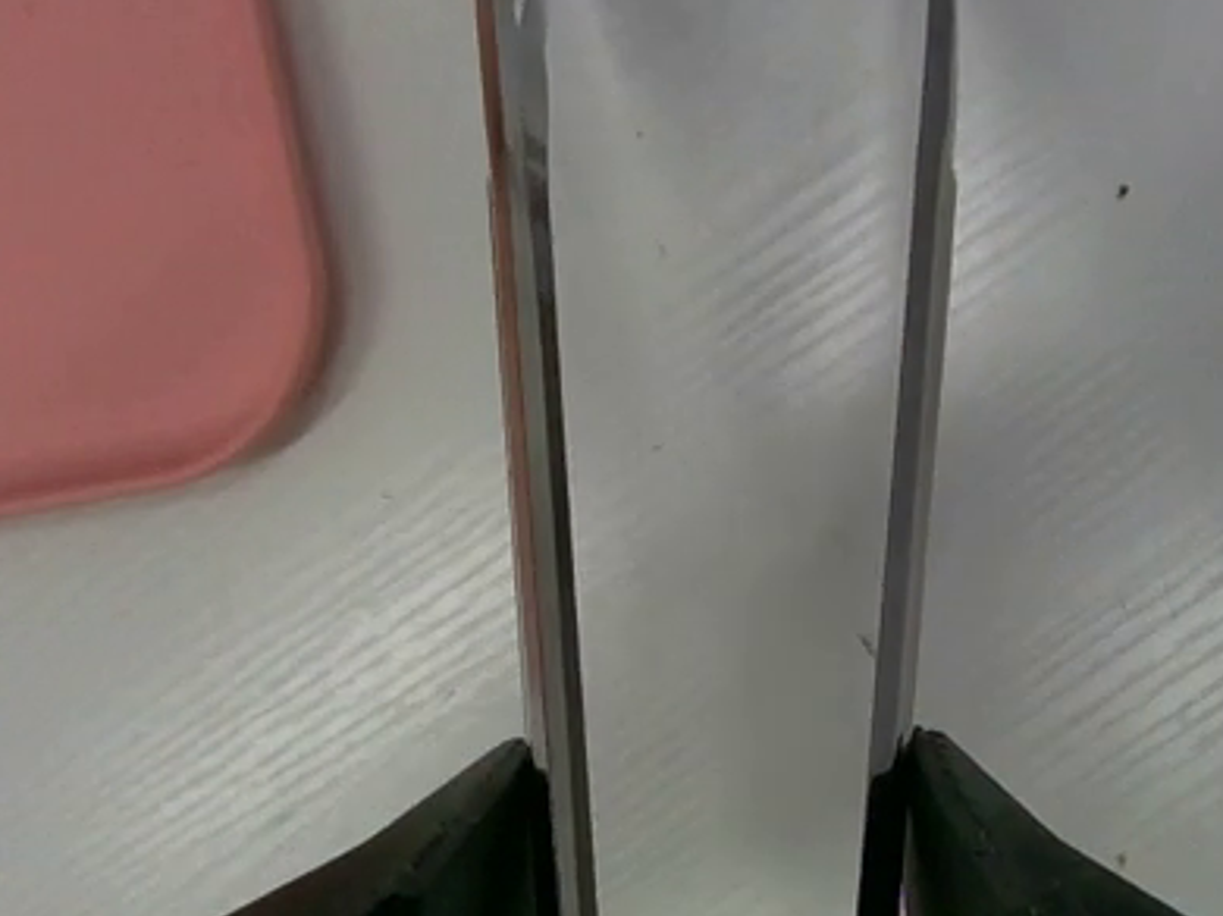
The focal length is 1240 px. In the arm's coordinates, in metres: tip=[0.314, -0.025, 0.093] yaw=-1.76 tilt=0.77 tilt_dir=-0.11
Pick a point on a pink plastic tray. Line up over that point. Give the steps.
Pink plastic tray: at (42, 258)
Going straight down, the gripper lands at: (772, 675)
Error right in the image ~ -0.125 m
Error up in the image ~ 0.074 m
Image right, in the arm's axes = (cos(yaw), sin(yaw)) = (cos(-1.76), sin(-1.76)) = (-0.188, -0.982)
Image up, in the arm's axes = (-sin(yaw), cos(yaw)) = (0.982, -0.188)
Move = error right * image right + error up * image up = -0.125 * (-0.188, -0.982) + 0.074 * (0.982, -0.188) = (0.096, 0.109) m
New position = tip + move = (0.314, -0.025) + (0.096, 0.109) = (0.410, 0.084) m
Length of the move = sqrt(0.096**2 + 0.109**2) = 0.145 m
Lined up to begin with (within 0.02 m)? 0.145 >= 0.02, so no
